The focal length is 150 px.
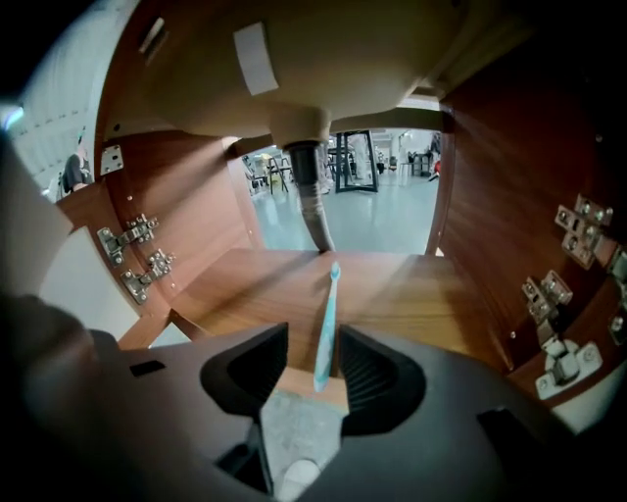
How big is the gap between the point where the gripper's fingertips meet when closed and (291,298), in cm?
11.1

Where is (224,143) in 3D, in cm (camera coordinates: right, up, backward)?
(-26.7, 31.6, -33.7)

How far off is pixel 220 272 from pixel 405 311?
0.352m

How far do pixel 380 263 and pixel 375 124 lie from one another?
30.3 cm

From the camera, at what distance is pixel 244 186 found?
0.429m

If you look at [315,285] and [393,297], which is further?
[315,285]

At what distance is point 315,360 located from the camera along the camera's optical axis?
0.133 m

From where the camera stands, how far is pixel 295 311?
0.192 meters

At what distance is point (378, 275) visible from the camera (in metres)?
0.223

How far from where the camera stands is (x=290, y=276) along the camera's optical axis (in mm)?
254

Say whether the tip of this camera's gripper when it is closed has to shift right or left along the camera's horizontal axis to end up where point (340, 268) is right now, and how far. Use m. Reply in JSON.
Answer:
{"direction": "right", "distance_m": 0.050}

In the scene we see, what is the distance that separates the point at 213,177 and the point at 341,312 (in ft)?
1.419

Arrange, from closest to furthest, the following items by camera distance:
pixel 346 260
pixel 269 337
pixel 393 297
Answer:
1. pixel 269 337
2. pixel 393 297
3. pixel 346 260

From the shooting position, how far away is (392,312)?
165 mm

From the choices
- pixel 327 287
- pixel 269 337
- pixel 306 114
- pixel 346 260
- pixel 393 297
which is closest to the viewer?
pixel 269 337

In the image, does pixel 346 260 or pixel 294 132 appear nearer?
pixel 294 132

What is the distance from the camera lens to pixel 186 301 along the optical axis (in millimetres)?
222

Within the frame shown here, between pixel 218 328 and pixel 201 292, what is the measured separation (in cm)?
11.4

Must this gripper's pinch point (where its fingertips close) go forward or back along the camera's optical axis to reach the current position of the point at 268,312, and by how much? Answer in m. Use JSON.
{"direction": "forward", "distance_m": 0.089}

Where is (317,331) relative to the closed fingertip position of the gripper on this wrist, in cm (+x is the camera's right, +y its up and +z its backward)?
(1.0, -4.3, -5.6)

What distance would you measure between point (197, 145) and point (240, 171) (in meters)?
0.158

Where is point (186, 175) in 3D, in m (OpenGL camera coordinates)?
(-0.293, 0.173, -0.250)

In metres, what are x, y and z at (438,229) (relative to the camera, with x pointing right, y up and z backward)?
(0.293, 0.050, -0.290)

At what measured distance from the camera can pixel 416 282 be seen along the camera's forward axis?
0.194 m

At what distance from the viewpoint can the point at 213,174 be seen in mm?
319

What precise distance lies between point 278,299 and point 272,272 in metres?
0.073

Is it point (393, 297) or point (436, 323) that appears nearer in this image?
point (436, 323)
